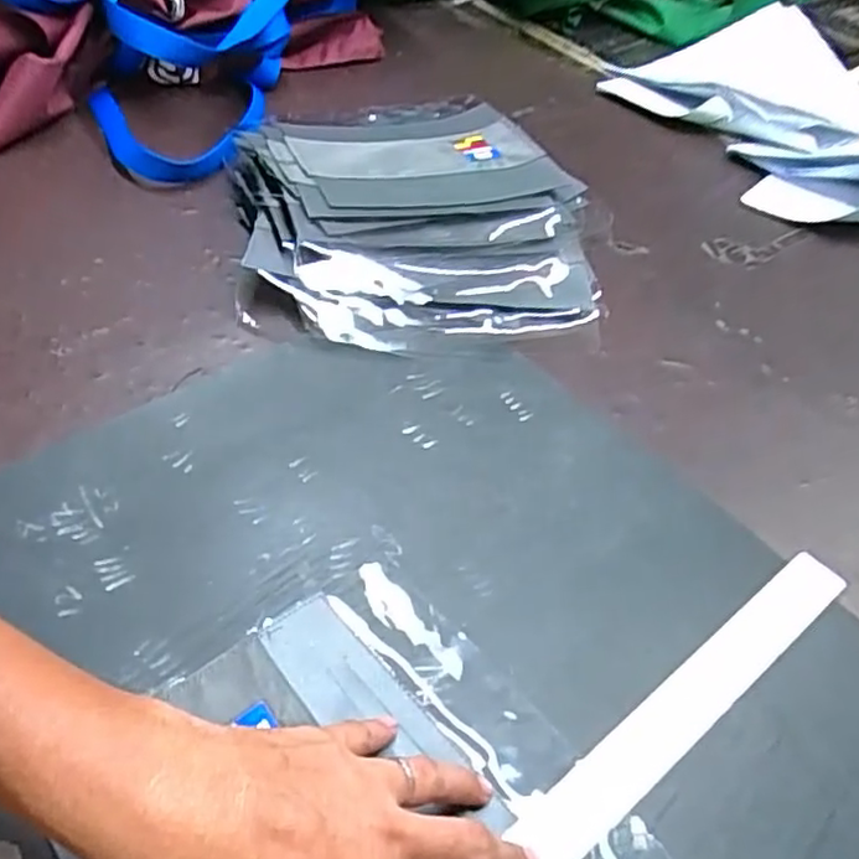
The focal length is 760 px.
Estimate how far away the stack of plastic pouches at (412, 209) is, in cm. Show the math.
Opposite edges: (233, 193), (585, 193)
Physical size ≈ 30.6 cm
Size in the image = 585 - 233 = 352 px
Depth = focal length · physical size / size in the image = 760 · 30.6 / 352 = 66.1 cm
